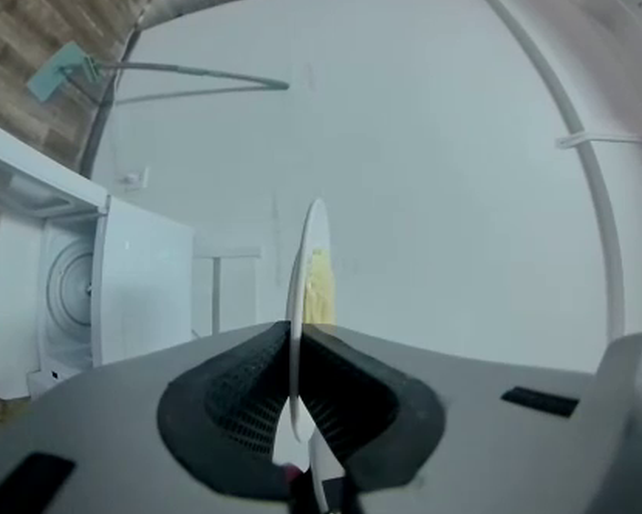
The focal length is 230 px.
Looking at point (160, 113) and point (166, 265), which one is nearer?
point (166, 265)

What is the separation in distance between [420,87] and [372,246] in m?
0.580

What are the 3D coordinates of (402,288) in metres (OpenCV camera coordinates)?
(0.213, 0.085, 0.610)

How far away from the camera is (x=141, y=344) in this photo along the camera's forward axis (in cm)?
35.1

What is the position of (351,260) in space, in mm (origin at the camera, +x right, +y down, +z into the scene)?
(81, 11, 617)

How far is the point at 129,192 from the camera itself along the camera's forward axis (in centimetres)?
64.1

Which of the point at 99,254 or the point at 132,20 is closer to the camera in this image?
the point at 99,254

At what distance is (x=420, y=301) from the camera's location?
0.608 meters

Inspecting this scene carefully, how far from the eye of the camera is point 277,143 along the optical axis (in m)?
0.642

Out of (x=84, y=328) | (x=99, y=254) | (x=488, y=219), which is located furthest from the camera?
(x=488, y=219)

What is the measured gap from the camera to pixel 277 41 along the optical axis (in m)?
0.673

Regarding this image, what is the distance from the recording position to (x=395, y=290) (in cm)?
61.1

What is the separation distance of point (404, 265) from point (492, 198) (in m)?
0.351

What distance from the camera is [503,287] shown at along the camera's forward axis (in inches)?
23.85

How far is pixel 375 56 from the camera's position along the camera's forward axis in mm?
660

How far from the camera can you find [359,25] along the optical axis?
67.4 centimetres

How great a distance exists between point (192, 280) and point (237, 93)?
652 mm

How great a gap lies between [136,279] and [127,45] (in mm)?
1476

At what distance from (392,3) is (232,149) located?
1028 mm

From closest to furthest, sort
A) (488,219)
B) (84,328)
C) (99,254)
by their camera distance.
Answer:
(99,254) < (84,328) < (488,219)

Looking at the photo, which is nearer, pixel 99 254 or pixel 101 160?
pixel 99 254

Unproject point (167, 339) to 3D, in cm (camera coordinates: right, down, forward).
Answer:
(-31.5, 18.8, 43.3)

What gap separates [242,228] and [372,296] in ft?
1.293
